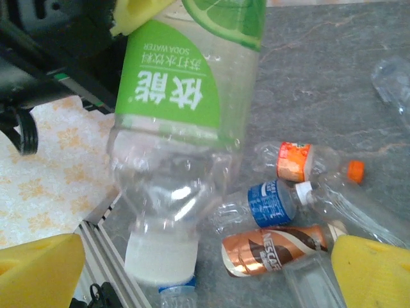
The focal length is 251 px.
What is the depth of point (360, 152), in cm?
36.9
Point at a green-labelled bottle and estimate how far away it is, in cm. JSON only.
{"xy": [186, 96], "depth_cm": 9.7}
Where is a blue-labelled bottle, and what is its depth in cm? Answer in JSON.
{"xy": [272, 202], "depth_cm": 34.6}
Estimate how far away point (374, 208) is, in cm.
28.6
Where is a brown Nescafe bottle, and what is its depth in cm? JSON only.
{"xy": [275, 246], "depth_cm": 32.3}
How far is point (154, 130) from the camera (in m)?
0.097
